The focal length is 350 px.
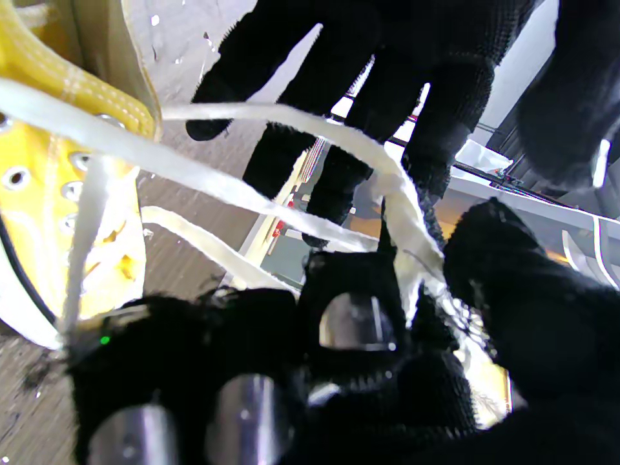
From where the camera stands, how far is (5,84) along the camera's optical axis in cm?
9.2

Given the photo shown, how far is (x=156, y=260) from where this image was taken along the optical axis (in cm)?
35.3

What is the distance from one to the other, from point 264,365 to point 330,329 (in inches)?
0.54

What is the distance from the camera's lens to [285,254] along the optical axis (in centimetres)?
65.0

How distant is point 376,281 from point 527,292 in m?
0.026

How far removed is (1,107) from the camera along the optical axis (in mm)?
94

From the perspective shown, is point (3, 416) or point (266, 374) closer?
point (266, 374)

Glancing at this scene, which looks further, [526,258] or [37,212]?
[37,212]

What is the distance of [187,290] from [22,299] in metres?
0.335

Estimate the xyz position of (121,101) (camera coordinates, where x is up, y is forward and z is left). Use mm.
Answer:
(41, 110, 59)

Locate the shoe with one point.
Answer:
(26, 161)

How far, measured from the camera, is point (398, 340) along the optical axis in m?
0.067

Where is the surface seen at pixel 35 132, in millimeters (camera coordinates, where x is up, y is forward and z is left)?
(31, 107, 84)

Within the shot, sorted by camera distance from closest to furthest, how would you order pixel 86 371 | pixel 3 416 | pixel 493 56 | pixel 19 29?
pixel 86 371 < pixel 19 29 < pixel 493 56 < pixel 3 416

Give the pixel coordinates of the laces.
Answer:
[186,169]

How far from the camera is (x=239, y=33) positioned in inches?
5.09

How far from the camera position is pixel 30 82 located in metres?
0.095

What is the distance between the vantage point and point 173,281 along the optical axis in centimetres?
41.7

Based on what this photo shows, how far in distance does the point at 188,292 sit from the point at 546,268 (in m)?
0.475
